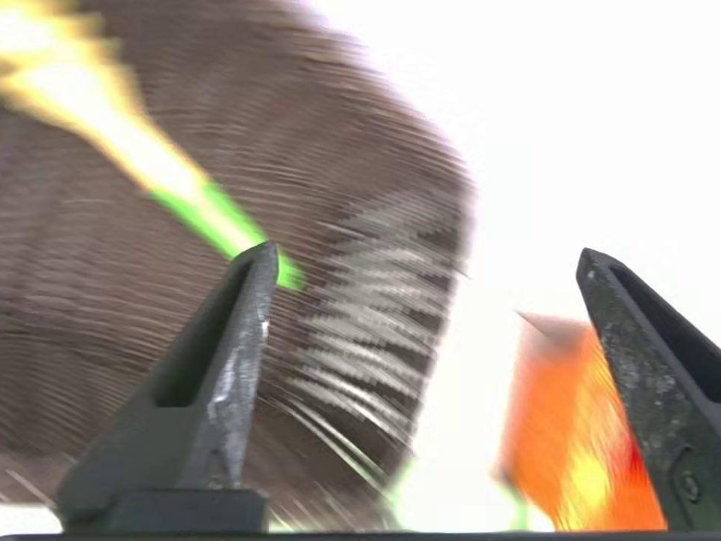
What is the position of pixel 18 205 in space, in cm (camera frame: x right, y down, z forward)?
(-15.3, -2.9, 22.4)

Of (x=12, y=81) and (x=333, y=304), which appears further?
(x=333, y=304)

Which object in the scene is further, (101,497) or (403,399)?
(403,399)

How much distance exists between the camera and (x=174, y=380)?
83 millimetres

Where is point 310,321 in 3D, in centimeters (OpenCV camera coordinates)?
(-3.1, 3.2, 30.7)

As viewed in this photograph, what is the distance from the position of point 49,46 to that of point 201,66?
0.219 ft

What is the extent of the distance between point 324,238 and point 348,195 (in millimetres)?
33

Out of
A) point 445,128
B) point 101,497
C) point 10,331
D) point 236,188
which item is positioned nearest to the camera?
point 101,497

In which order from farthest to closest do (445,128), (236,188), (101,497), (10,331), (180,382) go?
(236,188) → (445,128) → (10,331) → (180,382) → (101,497)

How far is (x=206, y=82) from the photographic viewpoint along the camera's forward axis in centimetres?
24.4

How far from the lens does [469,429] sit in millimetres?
436

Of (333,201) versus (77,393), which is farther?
(333,201)

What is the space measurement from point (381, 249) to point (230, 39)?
0.14 m

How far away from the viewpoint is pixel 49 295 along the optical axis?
23.0 centimetres

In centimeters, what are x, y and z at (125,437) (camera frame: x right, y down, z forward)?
(-3.3, 2.4, 7.0)

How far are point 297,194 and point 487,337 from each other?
24.8 centimetres

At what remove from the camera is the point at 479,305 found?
0.45m

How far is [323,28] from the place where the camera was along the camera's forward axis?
0.698 ft

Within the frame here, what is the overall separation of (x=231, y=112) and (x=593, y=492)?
16.04 inches

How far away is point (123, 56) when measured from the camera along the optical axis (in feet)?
0.79

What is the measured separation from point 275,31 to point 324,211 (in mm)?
123

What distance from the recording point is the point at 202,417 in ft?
0.24

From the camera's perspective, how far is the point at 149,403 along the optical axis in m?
0.08
